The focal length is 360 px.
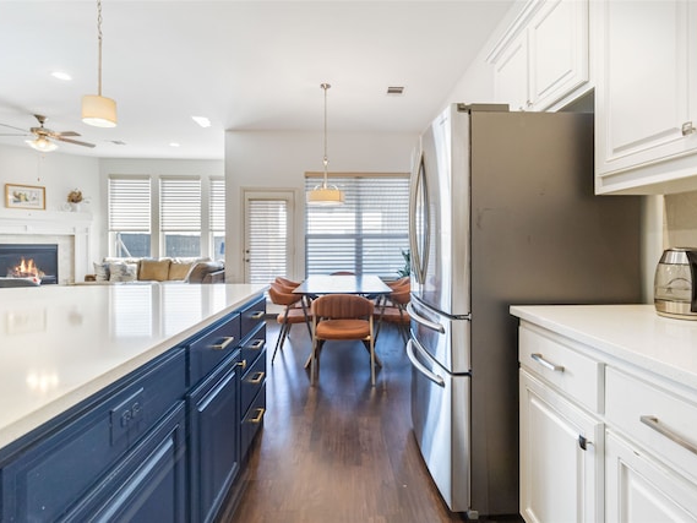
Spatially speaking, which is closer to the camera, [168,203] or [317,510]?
[317,510]

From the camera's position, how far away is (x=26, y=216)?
6.57 m

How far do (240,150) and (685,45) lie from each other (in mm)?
5501

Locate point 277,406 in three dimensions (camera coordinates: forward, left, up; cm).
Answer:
(256, 50, -102)

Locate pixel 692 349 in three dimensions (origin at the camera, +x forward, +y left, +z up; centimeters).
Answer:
(82, -81, -21)

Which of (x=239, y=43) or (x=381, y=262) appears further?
(x=381, y=262)

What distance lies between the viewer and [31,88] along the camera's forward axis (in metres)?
4.18

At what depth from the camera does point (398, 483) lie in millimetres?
1708

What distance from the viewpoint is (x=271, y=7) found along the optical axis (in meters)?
2.74

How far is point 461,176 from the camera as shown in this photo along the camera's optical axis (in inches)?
56.6

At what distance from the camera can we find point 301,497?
1.62 metres

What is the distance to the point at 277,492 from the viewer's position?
1654 millimetres

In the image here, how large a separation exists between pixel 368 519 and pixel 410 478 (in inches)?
13.5

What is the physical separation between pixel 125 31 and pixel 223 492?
140 inches

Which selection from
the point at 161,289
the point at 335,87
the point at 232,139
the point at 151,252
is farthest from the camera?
the point at 151,252

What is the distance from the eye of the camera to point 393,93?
4.22 m

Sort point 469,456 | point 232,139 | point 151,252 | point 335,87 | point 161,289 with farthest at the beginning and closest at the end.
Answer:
point 151,252
point 232,139
point 335,87
point 161,289
point 469,456

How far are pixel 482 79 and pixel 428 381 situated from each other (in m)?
2.89

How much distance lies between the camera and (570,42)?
145 centimetres

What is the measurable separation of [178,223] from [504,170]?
288 inches

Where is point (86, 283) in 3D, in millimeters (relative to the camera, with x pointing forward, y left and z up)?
(6386, 4562, -382)

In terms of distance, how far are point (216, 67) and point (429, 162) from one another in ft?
9.99
